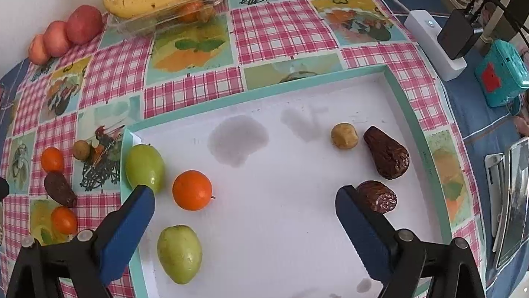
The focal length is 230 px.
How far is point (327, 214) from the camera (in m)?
0.184
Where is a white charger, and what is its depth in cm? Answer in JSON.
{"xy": [418, 23], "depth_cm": 23.6}
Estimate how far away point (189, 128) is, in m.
0.236
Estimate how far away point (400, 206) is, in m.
0.173
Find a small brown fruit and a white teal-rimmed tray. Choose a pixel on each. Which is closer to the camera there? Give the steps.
Small brown fruit: pixel (344, 137), depth ≈ 19.0 cm
White teal-rimmed tray: pixel (282, 275), depth ≈ 16.7 cm
Depths: 16.7 < 19.0
Answer: white teal-rimmed tray
